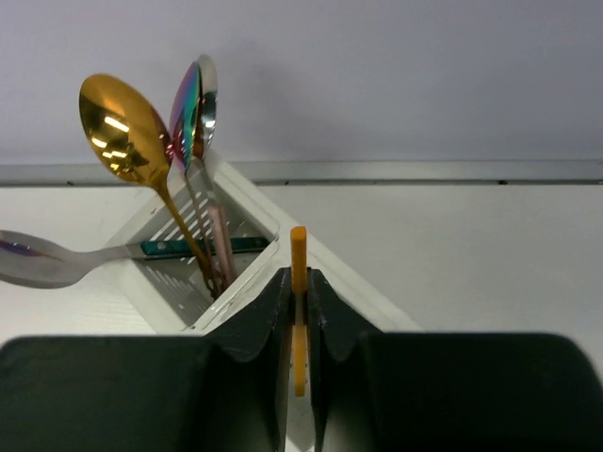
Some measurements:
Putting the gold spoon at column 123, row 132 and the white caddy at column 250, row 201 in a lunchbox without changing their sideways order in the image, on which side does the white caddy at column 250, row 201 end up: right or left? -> Right.
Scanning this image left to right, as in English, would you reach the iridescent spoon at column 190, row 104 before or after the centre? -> Before.
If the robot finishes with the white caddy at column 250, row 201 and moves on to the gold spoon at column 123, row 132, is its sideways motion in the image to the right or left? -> Left.
